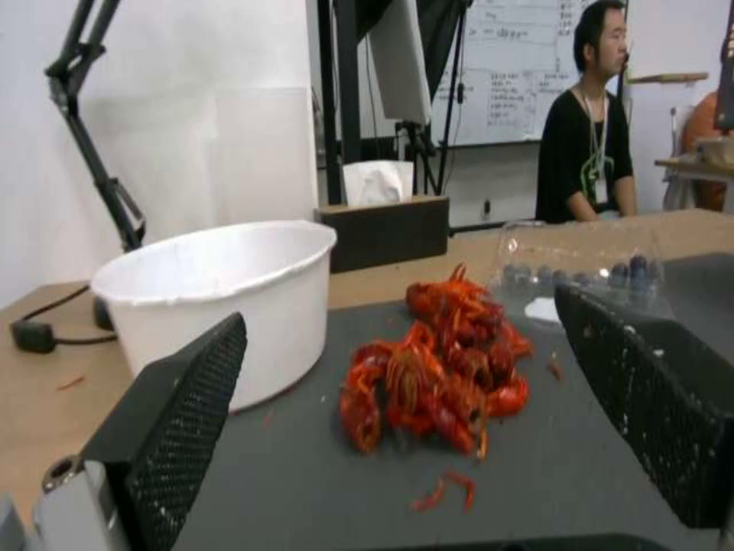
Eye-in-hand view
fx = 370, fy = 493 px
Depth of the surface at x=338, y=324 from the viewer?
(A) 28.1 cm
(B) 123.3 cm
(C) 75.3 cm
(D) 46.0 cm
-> D
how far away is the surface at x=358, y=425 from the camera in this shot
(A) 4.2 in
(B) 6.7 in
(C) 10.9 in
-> C
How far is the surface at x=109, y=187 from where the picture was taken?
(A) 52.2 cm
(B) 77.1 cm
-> A
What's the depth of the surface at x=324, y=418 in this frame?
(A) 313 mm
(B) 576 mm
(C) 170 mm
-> A
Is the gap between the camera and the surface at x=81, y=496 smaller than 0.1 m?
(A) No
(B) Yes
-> B
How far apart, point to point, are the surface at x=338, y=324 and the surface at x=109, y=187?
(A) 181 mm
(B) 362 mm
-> B
